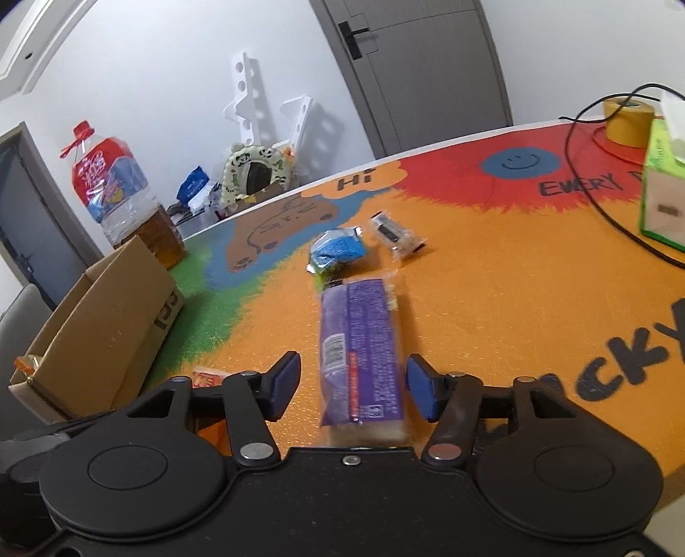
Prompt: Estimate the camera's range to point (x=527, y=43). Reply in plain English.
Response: I'd estimate 945 millimetres.

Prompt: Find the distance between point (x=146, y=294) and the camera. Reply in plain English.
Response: Roughly 280 millimetres from the viewpoint.

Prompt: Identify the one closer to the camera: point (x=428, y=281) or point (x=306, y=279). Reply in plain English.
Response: Point (x=428, y=281), I think.

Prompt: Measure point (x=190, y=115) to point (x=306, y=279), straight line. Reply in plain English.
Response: 1952 millimetres or so.

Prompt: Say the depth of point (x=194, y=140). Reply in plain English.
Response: That's 1737 millimetres.

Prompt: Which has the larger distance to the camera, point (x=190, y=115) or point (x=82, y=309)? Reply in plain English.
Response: Point (x=190, y=115) is deeper.

